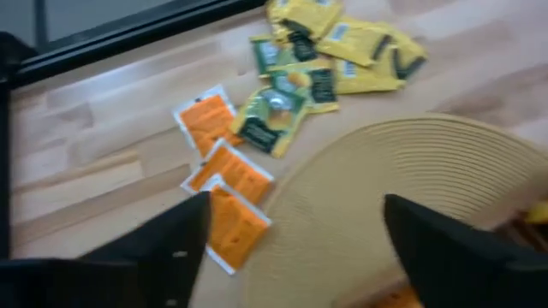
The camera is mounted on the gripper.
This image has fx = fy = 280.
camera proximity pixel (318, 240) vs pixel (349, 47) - Pixel (318, 240).
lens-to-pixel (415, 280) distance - 0.087 meters.
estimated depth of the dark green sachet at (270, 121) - 0.305 meters.
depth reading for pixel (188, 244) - 0.084 meters.
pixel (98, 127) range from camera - 0.328 meters.
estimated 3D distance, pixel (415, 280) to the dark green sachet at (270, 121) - 0.237 meters.
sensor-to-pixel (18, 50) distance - 0.358 meters.
